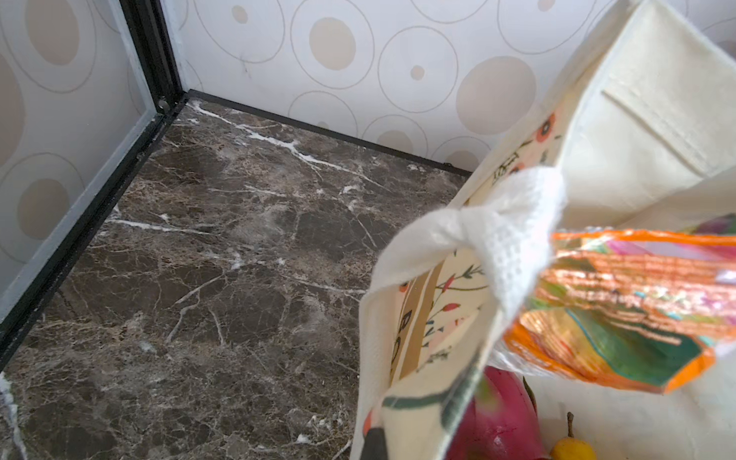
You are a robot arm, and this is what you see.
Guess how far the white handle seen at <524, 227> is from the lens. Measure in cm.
7.2 cm
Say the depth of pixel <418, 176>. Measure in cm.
48.2 cm
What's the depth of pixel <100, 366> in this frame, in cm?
28.0 cm
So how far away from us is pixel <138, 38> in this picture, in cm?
43.5 cm
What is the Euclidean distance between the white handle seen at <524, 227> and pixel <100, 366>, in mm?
341 mm
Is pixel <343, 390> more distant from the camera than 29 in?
No
